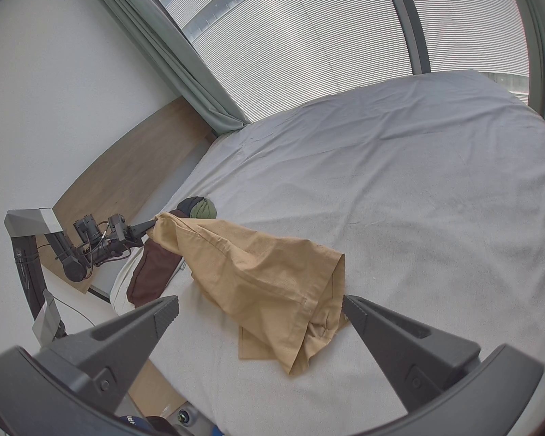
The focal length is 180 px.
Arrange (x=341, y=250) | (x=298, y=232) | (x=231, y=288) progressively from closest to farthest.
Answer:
(x=231, y=288) → (x=341, y=250) → (x=298, y=232)

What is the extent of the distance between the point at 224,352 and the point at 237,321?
9.2cm

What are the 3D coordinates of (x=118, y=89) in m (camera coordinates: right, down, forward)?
(-1.029, -0.861, 0.746)

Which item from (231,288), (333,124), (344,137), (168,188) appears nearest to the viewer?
(231,288)

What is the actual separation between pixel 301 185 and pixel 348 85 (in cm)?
98.1

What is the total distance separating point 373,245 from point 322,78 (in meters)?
1.167

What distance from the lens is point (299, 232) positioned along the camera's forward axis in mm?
412

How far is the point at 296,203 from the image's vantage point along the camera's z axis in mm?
474

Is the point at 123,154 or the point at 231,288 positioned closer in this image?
the point at 231,288

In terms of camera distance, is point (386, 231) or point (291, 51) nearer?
point (386, 231)

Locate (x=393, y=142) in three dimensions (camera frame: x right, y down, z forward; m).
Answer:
(0.363, -0.218, 0.442)

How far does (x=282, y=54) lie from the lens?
87.6cm

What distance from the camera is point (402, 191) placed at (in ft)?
1.115

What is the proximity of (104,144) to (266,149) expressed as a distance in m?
0.976

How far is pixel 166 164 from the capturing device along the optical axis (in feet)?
3.433

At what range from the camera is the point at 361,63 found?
809 millimetres

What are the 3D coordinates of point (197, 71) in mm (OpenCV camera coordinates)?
(-512, -1032, 938)

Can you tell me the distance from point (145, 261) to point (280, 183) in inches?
23.25

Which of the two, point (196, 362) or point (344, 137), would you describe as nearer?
point (196, 362)

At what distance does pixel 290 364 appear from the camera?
0.719 feet

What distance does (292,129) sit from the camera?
31.87 inches

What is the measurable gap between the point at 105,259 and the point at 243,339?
0.391 m

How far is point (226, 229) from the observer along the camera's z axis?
0.380 metres
